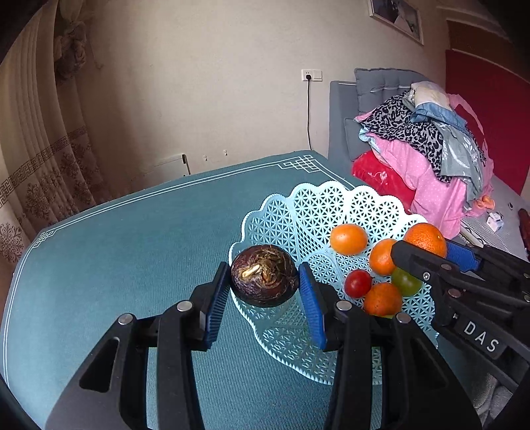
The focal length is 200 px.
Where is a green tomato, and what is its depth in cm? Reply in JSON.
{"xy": [409, 285], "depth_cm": 14.5}
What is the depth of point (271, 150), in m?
1.439
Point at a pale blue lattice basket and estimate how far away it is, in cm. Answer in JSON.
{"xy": [297, 223], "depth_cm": 23.4}
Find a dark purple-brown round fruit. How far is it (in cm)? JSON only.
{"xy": [265, 279], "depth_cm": 10.5}
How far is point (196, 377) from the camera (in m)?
0.131
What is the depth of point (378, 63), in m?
1.236
